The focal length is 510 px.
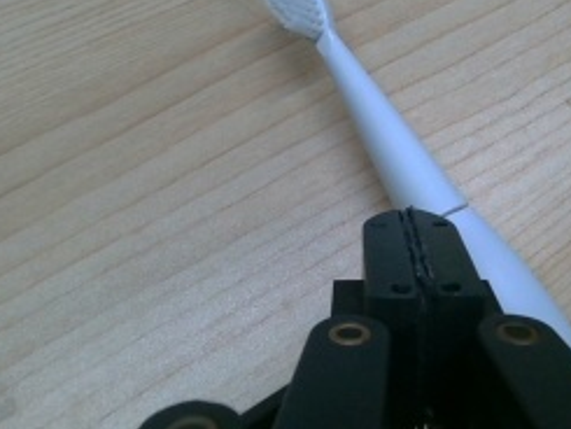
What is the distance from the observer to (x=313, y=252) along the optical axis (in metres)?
0.13

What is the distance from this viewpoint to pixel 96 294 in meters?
0.13

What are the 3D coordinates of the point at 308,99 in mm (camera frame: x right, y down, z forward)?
(7, -32, 142)

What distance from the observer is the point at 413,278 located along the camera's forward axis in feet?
0.25

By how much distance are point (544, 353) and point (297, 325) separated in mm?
68

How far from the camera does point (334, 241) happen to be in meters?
0.13

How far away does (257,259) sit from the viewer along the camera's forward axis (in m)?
0.13

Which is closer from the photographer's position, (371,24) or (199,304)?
(199,304)

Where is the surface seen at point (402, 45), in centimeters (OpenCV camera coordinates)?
(3.4, -4.9, 14.4)

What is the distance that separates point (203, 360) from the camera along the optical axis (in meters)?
0.12

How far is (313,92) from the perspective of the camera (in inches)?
5.60

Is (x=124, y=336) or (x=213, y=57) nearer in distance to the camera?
(x=124, y=336)

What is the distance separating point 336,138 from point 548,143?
0.191 feet

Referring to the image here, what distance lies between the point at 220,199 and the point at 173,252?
1.8 centimetres

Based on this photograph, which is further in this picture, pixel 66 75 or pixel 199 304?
pixel 66 75

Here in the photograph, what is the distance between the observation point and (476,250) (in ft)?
0.29

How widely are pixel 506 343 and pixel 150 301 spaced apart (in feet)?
0.29

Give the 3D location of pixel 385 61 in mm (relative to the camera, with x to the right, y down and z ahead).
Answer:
(29, -44, 143)

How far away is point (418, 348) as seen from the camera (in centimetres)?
7.5

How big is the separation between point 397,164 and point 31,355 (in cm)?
9.7

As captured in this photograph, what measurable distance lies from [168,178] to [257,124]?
0.090 ft
